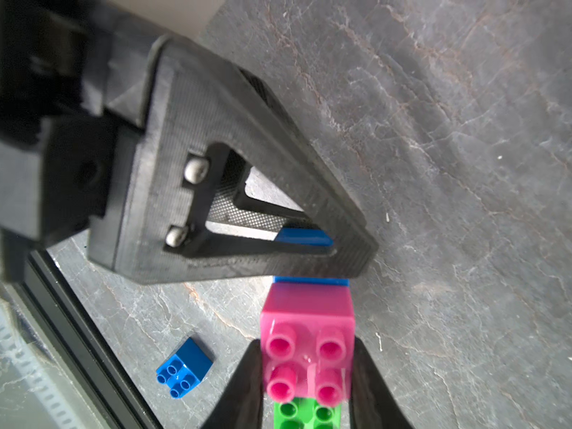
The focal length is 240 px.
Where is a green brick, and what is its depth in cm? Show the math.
Location: (299, 414)
Endpoints: (274, 413), (340, 413)
Size in the image = 340 - 274 = 66 px
Actual size ≈ 2.5 cm
Depth = focal length * actual size / size in the image = 240 * 2.5 / 66 = 9.1 cm
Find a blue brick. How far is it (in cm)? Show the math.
Location: (182, 371)
Endpoints: (170, 356), (197, 384)
Size in the image = sqrt((197 - 170)^2 + (384 - 356)^2) = 39 px
Actual size ≈ 3.2 cm
Depth = focal length * actual size / size in the image = 240 * 3.2 / 39 = 19.7 cm
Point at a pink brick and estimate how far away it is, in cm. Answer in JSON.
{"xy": [309, 316], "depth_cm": 7.9}
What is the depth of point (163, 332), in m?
0.223
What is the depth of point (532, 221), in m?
0.147
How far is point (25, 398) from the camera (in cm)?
27.8
